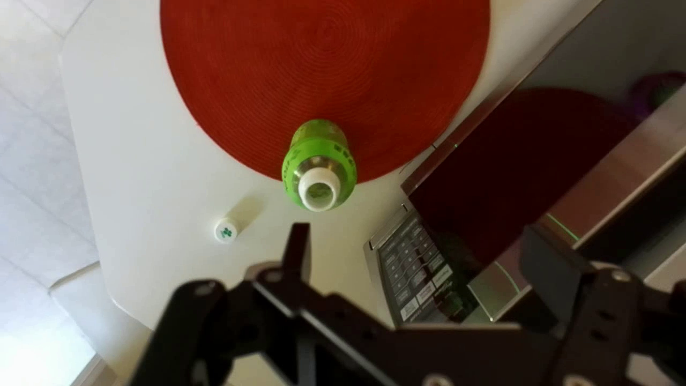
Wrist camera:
Prompt: Which of the spot at (437, 366) or the white cap seen at (226, 231) is the shorter distance from the camera?
Response: spot at (437, 366)

Prompt: Checking: how far is the white table seen at (134, 161) from my camera right now? Measure in centimeters. Round it.
Response: 48

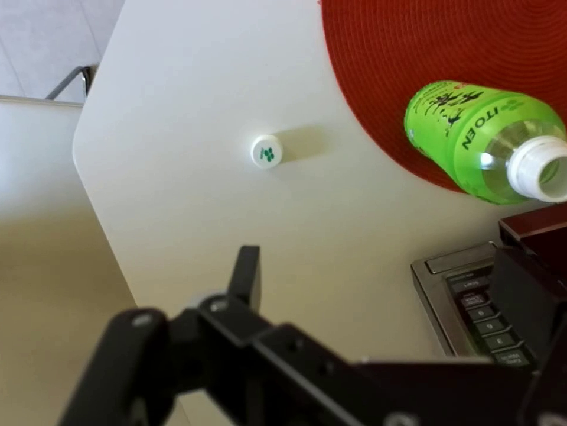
Prompt: Which of the white cap seen at (267, 151) or the spot at (551, 120) is the shorter distance from the camera?
Response: spot at (551, 120)

Prompt: Checking: how far is the spot at (70, 28) from my camera right now? Measure in centimeters. Round it.
Response: 110

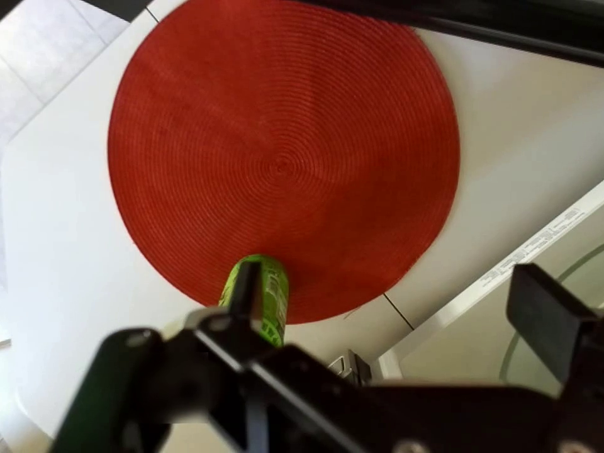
Prompt: Checking: how far is the door seen at (526, 32) from my camera right now? Measure in centimeters. Round it.
Response: 45

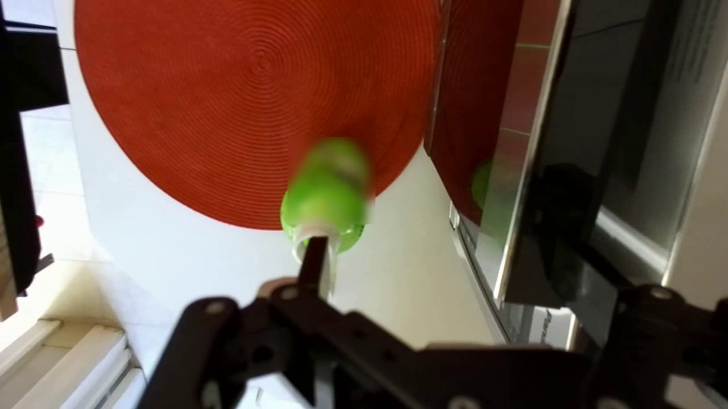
Prompt: Checking: how far is the spot at (161, 78) from my camera right now? Measure in centimeters. Round it.
Response: 43

